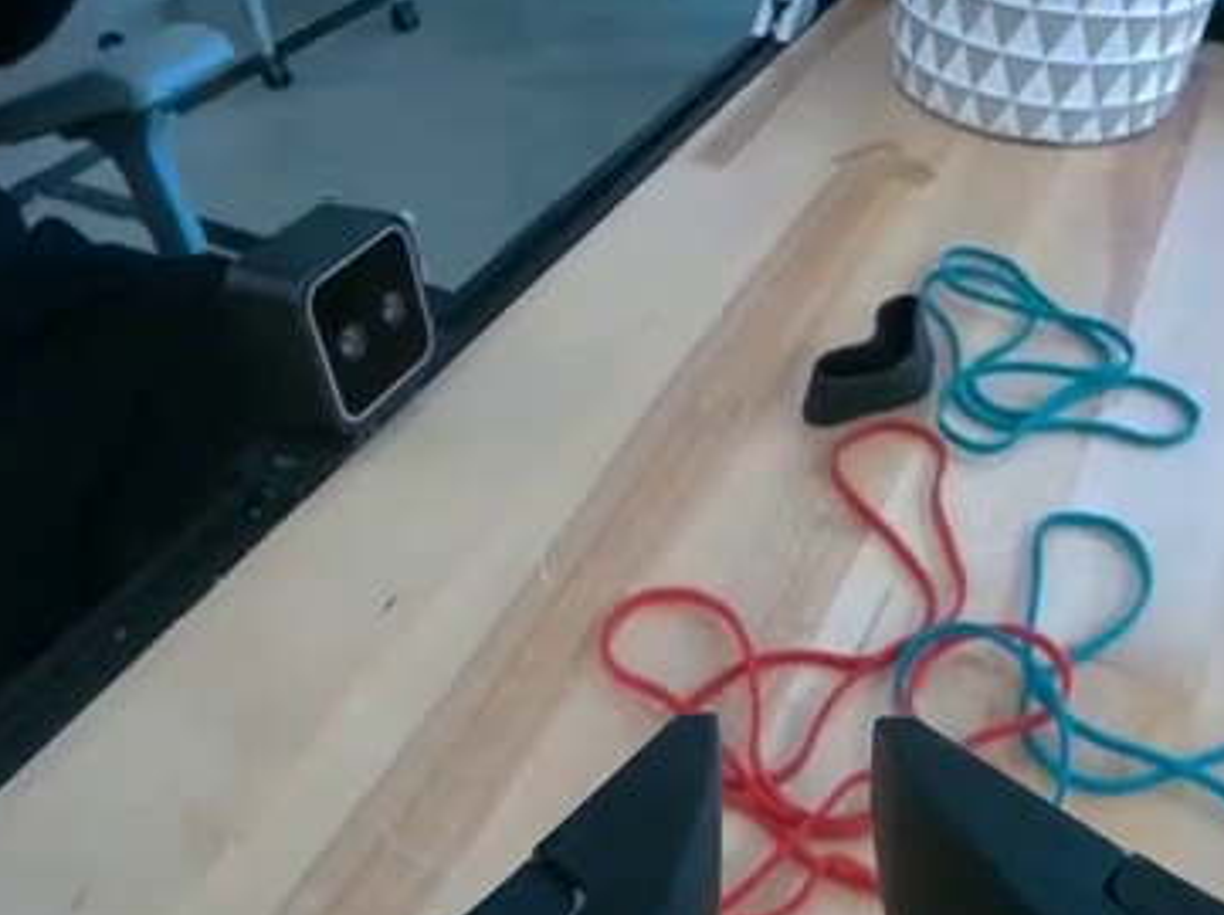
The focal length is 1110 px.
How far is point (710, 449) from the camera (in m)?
0.315
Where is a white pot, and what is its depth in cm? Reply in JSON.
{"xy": [1042, 62], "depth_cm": 42.8}
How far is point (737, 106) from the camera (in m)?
0.468
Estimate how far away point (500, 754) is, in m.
0.243
